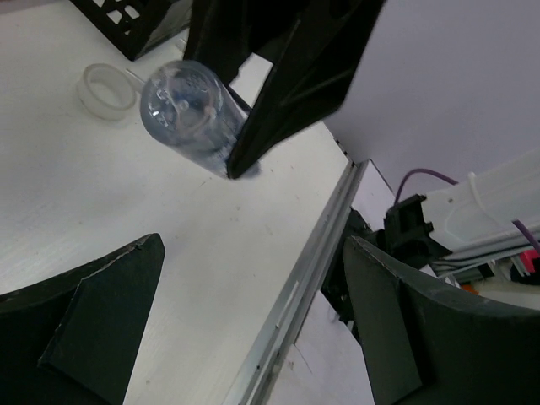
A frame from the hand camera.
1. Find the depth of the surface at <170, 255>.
310 millimetres
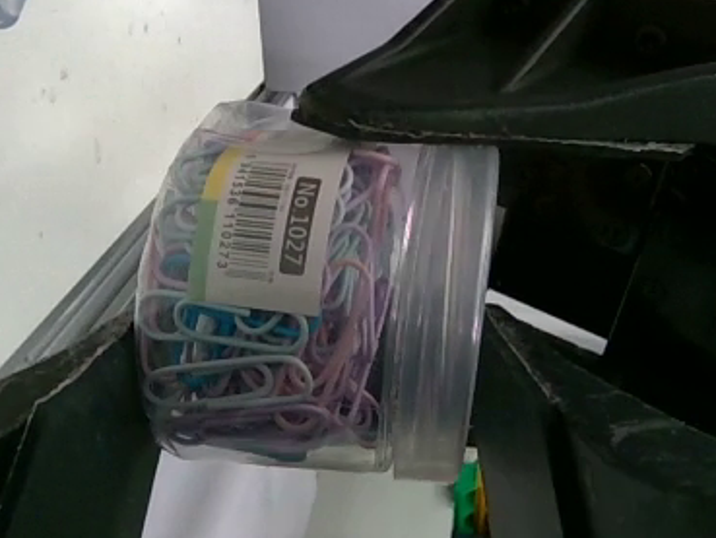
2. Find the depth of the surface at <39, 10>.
351 millimetres
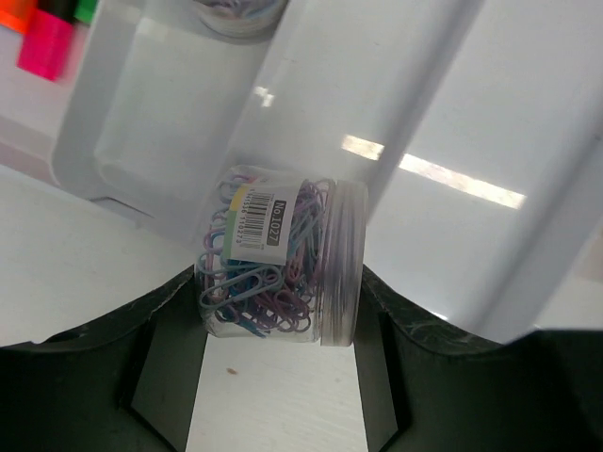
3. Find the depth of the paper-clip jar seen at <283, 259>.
116 millimetres
